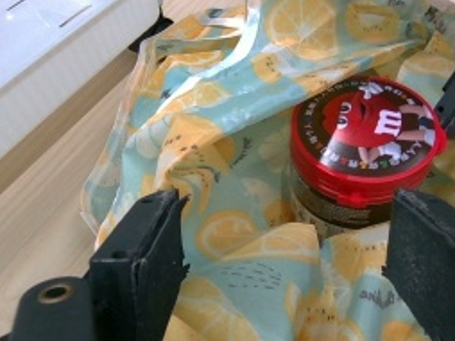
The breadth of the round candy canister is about 6.6 cm.
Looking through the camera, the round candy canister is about 16.6 cm away.
